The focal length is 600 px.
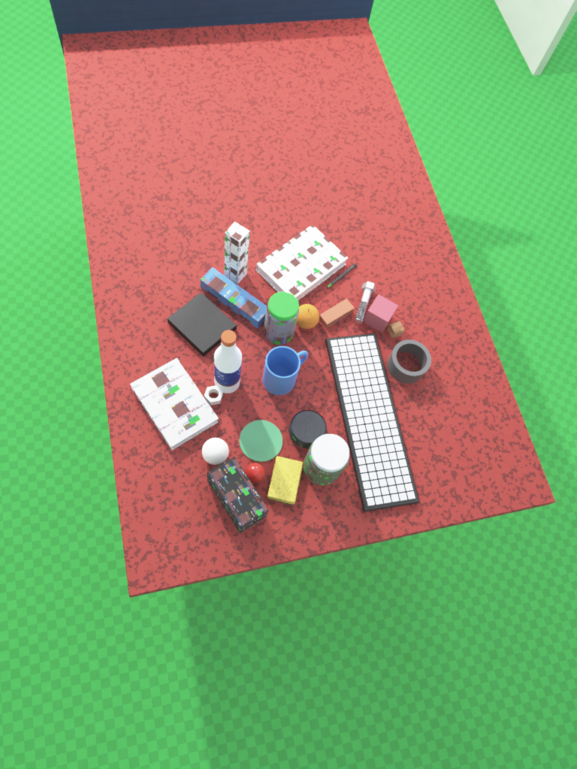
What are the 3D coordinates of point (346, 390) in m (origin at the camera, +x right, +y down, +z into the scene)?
(0.139, 0.015, 1.447)

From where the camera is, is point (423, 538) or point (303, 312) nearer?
point (303, 312)

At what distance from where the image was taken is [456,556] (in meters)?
2.147

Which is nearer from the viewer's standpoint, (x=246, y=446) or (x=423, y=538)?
(x=246, y=446)

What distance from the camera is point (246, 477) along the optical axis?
4.196 ft

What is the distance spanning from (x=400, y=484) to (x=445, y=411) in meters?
0.232

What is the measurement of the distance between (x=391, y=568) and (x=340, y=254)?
1.133 meters

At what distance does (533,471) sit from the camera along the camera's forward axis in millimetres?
1434

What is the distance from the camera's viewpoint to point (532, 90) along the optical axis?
3149mm

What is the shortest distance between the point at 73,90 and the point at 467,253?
1.720 m

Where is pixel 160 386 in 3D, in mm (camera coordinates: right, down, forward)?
(-295, 4, 1392)

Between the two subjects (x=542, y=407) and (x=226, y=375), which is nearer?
(x=226, y=375)

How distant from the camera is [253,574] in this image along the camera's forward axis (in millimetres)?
2051

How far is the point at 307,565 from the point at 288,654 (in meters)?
0.287

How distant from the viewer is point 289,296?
55.03 inches

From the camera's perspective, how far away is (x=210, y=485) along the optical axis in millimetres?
1326

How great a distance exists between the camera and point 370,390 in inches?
57.25

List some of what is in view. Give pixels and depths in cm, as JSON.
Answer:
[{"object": "book", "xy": [174, 403], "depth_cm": 137.9}, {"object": "mug", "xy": [282, 366], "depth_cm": 146.8}]
